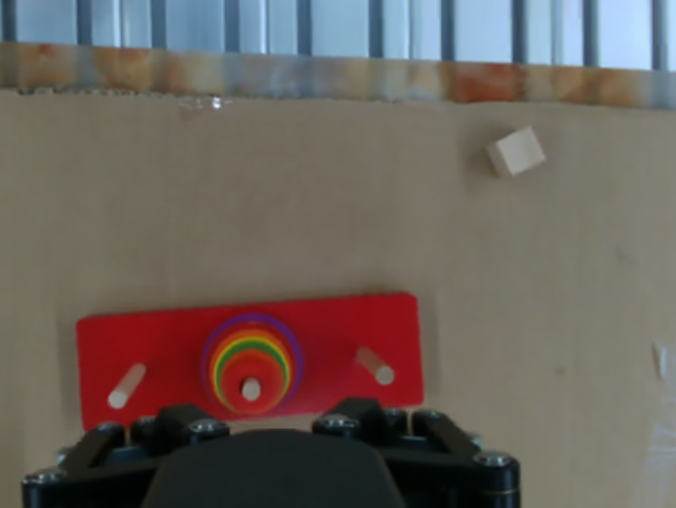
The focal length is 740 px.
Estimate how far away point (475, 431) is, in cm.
41.3
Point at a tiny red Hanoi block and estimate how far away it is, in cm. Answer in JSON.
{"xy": [260, 359], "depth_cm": 35.0}
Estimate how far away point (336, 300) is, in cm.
39.9
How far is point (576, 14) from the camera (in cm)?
42.1
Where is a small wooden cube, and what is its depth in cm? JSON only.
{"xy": [518, 154], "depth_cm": 39.3}
